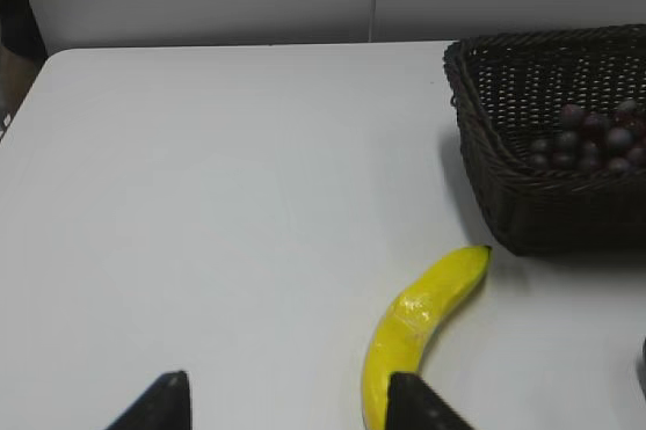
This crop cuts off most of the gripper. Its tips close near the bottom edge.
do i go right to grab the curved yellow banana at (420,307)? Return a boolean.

true

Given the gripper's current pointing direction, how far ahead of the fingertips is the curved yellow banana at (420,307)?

9.3 inches

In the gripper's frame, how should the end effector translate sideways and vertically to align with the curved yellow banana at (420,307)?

3.5 inches to the right / 3.4 inches down

